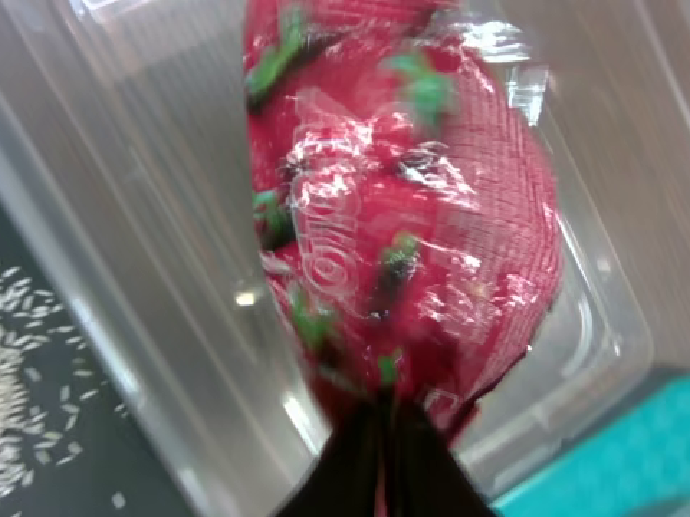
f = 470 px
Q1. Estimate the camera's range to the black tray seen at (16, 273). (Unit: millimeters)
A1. It's roughly 201 millimeters from the lens.

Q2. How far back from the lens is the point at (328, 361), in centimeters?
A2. Somewhere near 9.2 centimeters.

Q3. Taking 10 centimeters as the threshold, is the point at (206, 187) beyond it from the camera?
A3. Yes

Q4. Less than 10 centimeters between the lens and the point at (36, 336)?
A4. No

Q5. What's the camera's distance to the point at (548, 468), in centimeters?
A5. Depth: 23.0 centimeters.

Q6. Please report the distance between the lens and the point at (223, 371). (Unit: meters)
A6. Maybe 0.212 meters.

